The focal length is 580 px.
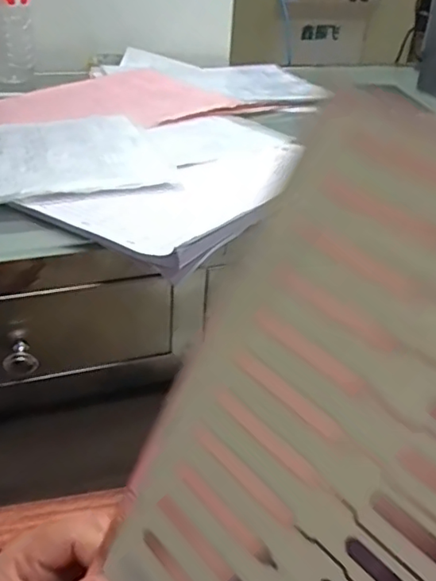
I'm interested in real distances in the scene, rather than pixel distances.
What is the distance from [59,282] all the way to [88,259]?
0.096 feet

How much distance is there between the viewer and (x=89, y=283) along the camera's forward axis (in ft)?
1.491

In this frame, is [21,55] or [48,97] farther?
[21,55]

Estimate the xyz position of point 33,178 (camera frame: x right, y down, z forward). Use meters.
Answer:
(-0.160, -0.098, 0.491)

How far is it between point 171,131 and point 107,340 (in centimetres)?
26.1

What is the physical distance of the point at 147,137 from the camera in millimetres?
608

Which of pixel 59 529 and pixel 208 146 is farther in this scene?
pixel 208 146

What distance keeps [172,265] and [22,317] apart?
0.469ft

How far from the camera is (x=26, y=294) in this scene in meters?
0.442

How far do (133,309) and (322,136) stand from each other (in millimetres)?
289

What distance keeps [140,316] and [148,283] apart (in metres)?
0.035

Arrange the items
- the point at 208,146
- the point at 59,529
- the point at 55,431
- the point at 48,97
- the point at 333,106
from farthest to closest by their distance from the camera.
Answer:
the point at 55,431 > the point at 48,97 > the point at 208,146 > the point at 59,529 > the point at 333,106

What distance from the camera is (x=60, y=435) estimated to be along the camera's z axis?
1238mm

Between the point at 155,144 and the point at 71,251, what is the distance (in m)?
0.207

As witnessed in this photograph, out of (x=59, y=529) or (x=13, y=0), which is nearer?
(x=59, y=529)

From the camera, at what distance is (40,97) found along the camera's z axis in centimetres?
74.8

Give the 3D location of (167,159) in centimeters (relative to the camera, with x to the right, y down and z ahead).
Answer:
(-5.0, -13.1, 56.4)

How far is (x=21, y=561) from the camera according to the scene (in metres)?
0.283

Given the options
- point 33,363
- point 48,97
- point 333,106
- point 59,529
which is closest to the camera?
point 333,106

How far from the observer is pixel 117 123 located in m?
0.621

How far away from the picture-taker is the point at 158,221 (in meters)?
0.485

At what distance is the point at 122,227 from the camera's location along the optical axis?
46.5 cm

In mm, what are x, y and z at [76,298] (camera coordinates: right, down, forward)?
(-114, 6, 461)
